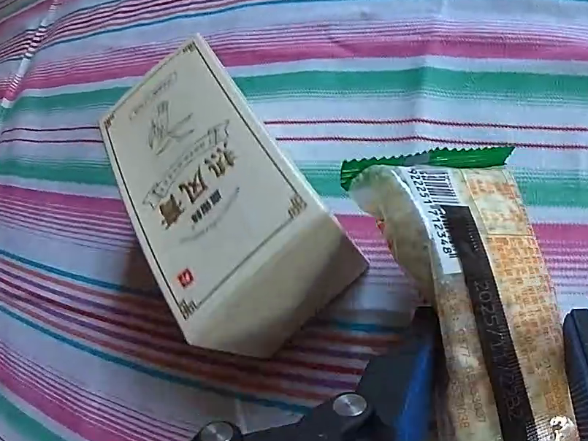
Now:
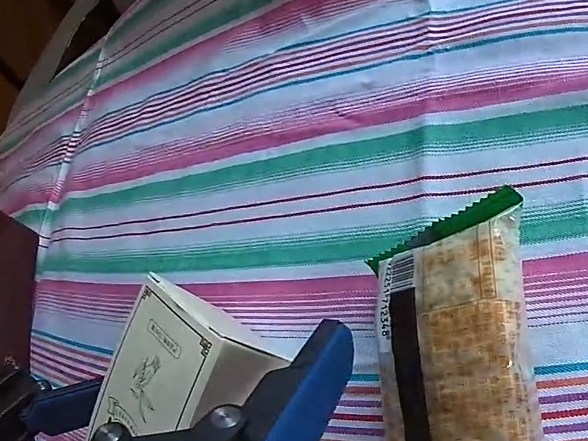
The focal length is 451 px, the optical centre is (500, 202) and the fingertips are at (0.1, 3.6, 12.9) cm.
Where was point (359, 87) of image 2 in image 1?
[357, 17]
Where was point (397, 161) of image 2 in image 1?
[390, 99]
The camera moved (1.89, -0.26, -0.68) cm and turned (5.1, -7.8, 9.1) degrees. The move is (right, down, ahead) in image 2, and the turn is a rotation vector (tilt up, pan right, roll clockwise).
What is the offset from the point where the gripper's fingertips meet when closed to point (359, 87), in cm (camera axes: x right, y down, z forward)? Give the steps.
Same point in image 1: (357, 17)
Lens distortion: too large to triangulate
Depth ~ 21.2 cm
Right of the camera ~ -7.0 cm
Down from the camera ~ -5.7 cm
From the fingertips = (right, down, depth) - fingertips = (-7.0, -5.7, 21.2) - (0.1, 3.6, 12.9) = (-7.1, -9.3, 8.3) cm
Would the fingertips close on that exact spot? no
